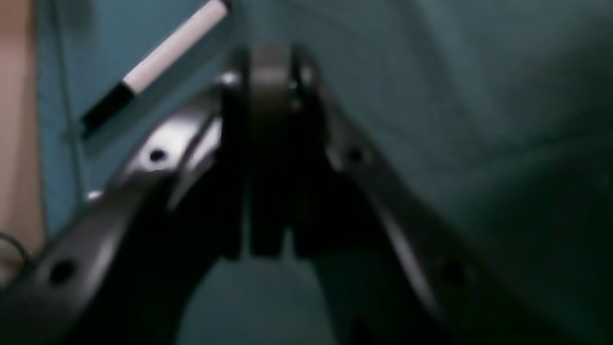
true distance point x=84, y=43 to the marker at pixel x=155, y=64 = 6.7 cm
range to point x=84, y=43 = 36.4 cm
the marker at pixel x=155, y=64 distance to camera = 35.0 cm
point x=459, y=262 distance from lens = 6.8 cm
depth at point x=602, y=83 = 37.0 cm
